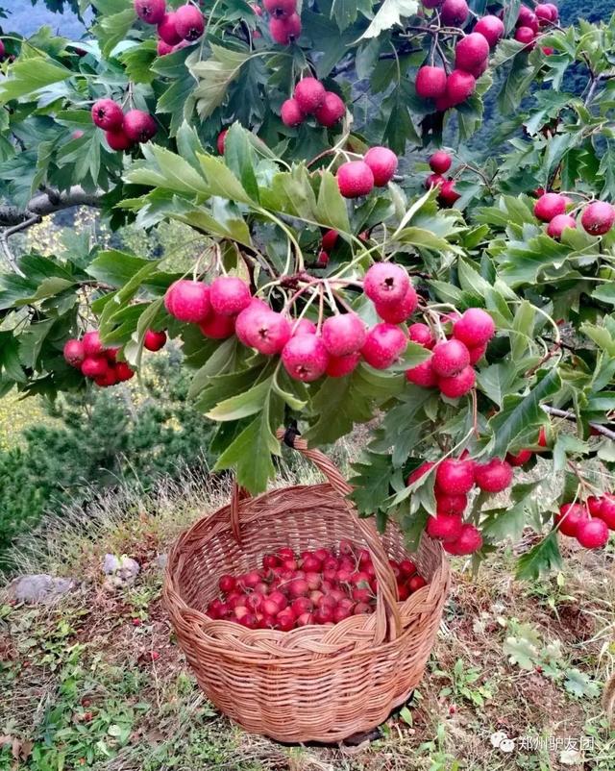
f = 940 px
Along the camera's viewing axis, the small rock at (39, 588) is 1.50 m out.
